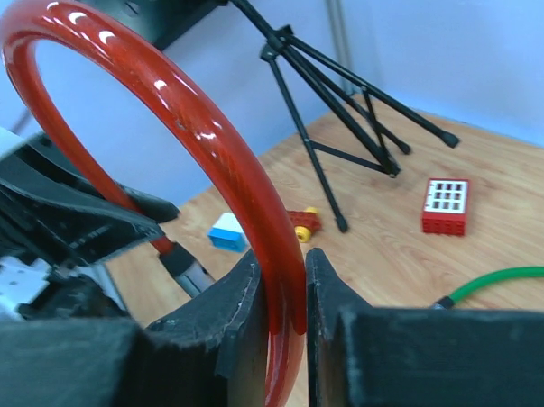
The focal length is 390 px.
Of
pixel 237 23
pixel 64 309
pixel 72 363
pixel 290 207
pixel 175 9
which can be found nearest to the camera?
pixel 72 363

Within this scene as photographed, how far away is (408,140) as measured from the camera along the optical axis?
768 millimetres

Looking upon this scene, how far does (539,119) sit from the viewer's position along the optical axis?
638mm

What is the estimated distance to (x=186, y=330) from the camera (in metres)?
0.069

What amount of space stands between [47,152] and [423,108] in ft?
2.561

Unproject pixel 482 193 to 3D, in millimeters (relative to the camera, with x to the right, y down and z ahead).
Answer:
(343, -17, 602)

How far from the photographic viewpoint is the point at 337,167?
30.43 inches

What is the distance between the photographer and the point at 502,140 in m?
0.684

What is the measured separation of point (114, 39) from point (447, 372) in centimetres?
9.6

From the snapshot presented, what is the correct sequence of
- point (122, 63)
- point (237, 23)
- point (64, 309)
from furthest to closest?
point (237, 23), point (64, 309), point (122, 63)

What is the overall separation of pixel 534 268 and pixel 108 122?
2.448 feet

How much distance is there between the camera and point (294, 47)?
0.622m

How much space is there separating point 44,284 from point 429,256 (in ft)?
1.694

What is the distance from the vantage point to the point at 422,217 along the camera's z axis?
56.3 centimetres

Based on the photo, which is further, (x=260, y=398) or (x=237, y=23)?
(x=237, y=23)

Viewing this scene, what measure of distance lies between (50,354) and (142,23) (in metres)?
0.685

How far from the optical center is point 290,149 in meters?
0.875

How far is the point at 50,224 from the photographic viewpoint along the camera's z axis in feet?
0.973

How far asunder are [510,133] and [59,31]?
0.794m

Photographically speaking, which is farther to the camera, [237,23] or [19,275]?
[237,23]

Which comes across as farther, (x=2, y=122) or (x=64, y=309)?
(x=2, y=122)

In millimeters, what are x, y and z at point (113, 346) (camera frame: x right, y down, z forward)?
(-14, 13, 35)

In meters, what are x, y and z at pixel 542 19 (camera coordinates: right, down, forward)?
(0.415, -0.283, 0.555)
